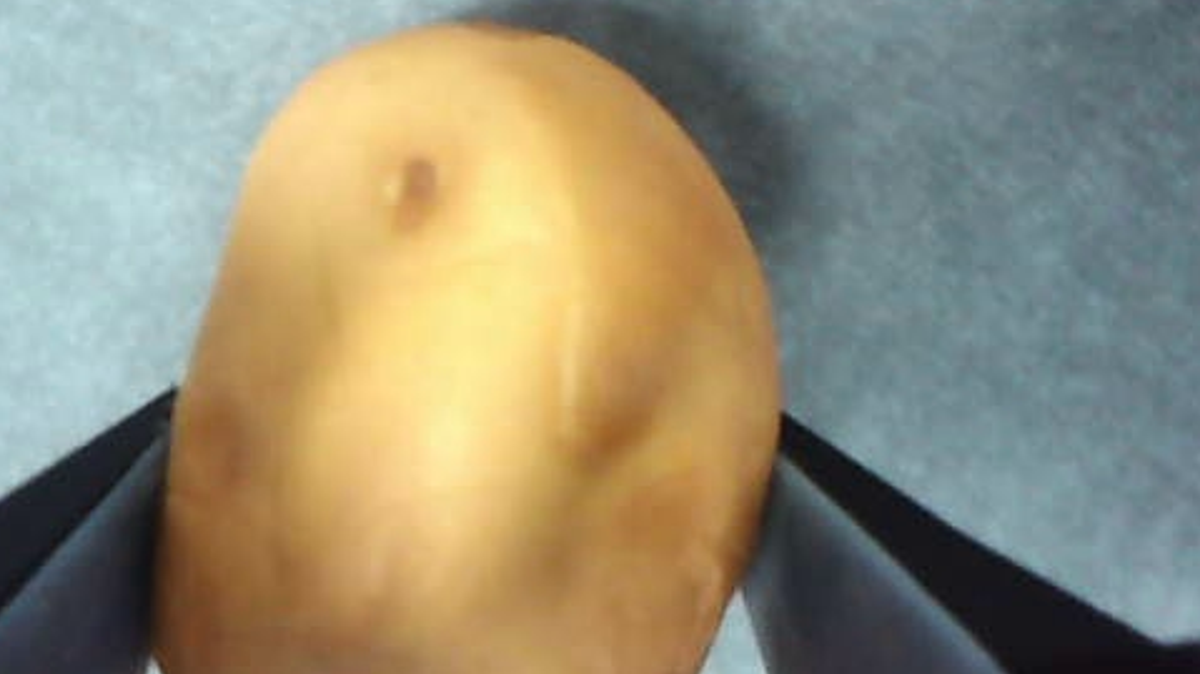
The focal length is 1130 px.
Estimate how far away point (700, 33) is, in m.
0.141
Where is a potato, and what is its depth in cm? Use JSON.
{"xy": [477, 424], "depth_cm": 8.6}
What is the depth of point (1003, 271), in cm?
14.2
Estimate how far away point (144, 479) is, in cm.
10.7
